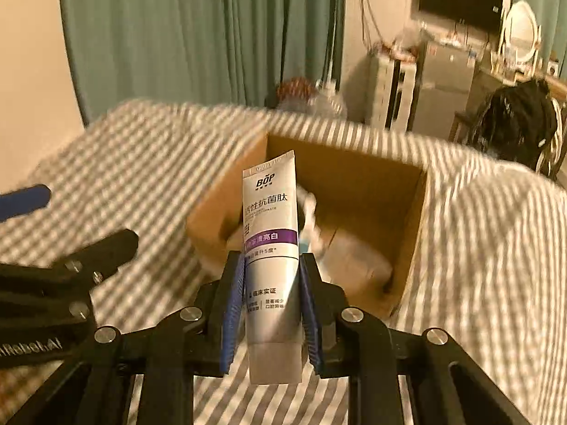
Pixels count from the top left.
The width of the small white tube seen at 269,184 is 2 cm.
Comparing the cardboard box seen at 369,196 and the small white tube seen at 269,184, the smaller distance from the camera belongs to the small white tube.
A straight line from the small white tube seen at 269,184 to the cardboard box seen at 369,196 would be 28 cm long.
